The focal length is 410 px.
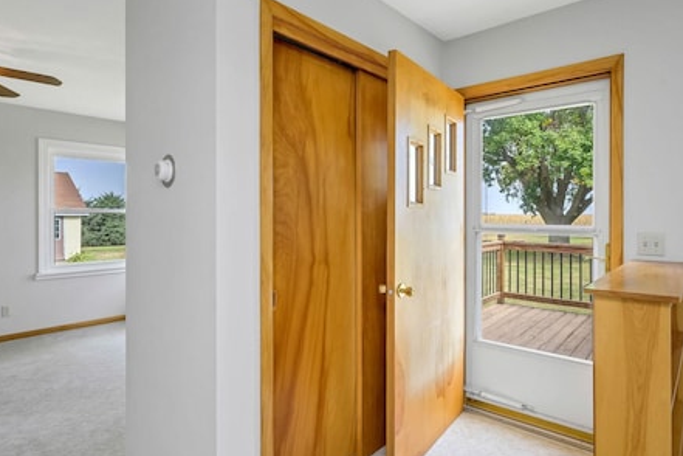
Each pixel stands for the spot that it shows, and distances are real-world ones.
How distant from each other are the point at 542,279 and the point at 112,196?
4.96 meters

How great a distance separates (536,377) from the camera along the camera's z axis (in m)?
2.31

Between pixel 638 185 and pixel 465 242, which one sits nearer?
pixel 638 185

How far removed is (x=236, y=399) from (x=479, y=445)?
140cm

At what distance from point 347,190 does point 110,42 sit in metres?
2.03

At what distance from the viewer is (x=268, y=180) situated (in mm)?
1629

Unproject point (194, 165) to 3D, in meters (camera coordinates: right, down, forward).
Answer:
(-0.53, -0.23, 1.58)

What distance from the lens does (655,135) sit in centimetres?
181

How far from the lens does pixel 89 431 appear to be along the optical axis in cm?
262

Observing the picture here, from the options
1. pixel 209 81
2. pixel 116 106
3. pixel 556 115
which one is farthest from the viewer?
pixel 116 106

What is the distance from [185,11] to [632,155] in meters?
2.09

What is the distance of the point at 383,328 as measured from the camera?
2297mm

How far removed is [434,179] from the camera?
216cm

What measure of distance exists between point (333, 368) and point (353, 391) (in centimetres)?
22

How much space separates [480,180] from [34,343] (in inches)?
180

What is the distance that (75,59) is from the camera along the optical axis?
3.24 meters

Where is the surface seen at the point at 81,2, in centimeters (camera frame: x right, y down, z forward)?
(-136, -120, 236)

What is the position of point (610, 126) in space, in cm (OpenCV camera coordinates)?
(139, -52, 198)

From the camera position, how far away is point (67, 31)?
2.75m

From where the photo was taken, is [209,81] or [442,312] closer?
[209,81]

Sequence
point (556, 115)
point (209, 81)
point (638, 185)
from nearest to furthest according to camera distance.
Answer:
point (209, 81) → point (638, 185) → point (556, 115)

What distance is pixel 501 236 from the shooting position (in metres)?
2.55

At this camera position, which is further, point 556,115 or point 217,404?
point 556,115
